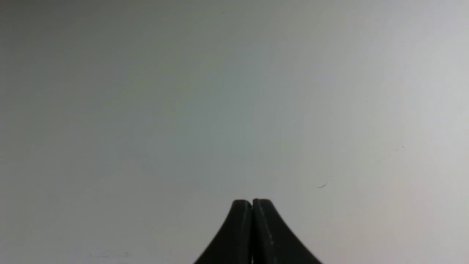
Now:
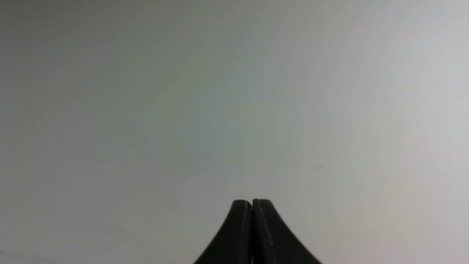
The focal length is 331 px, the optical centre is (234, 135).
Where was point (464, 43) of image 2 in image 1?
out of view
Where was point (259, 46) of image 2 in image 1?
[315, 184]
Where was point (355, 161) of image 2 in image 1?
out of view
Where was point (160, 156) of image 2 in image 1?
out of view
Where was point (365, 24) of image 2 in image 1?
[414, 162]
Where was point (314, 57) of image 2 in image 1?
[367, 193]
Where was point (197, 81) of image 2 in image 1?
hidden
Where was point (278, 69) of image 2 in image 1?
[334, 204]
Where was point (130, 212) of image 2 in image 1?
out of view
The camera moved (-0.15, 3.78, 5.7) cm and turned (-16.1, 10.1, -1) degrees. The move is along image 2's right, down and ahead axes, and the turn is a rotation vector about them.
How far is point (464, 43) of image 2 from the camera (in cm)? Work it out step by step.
Match in image 1: out of view, so can't triangulate
Depth by eye ≈ 34.7 cm
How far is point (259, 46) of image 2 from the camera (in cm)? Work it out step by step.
Match in image 1: (315, 184)
Lens distortion: small
Corrected for the turn = (315, 184) rotated by (16.1, -10.1, 1) degrees = (255, 91)
Shift in y = 91 - 46 = 45 px
Pixels from centre = 91 - 135 = -44 px
Depth = (focal length × move down - pixels from centre × move ahead) / shift = (331 × 3.78 - (-44) × 5.7) / 45 = (1251.18 - (-250.8)) / 45 = 1501.98 / 45 = 33.4 cm
